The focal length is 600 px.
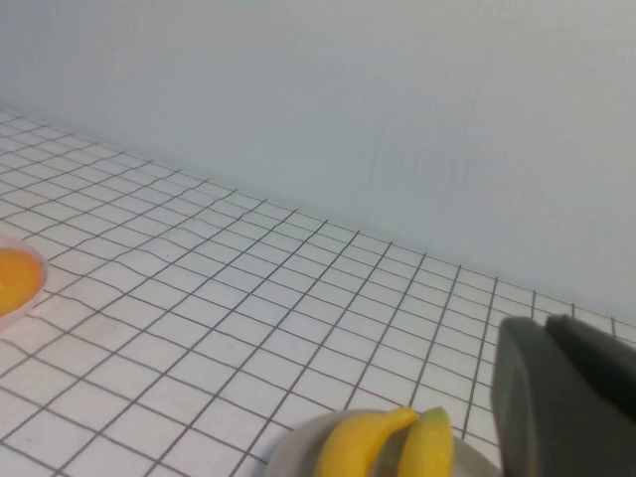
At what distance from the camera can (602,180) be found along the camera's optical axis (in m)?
0.694

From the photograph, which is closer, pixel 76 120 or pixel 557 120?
pixel 557 120

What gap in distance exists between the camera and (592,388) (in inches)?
3.49

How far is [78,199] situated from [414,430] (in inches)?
19.97

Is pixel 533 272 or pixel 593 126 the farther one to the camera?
pixel 533 272

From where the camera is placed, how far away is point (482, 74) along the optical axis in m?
0.691

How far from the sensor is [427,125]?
73.6cm

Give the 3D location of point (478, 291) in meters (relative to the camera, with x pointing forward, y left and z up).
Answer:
(0.751, -0.202, -0.050)

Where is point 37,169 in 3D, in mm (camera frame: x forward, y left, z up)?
(789, 361, 106)

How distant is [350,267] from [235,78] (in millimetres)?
297

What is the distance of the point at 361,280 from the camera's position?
2.328ft

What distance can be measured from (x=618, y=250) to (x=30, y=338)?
0.637m

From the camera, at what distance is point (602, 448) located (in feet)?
0.234

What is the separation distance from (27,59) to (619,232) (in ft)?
2.794

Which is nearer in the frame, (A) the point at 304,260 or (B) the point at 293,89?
(A) the point at 304,260

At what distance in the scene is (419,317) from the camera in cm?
66.3

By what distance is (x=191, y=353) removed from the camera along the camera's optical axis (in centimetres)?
52.4

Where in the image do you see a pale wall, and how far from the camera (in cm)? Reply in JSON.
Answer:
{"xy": [347, 119], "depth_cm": 76.8}
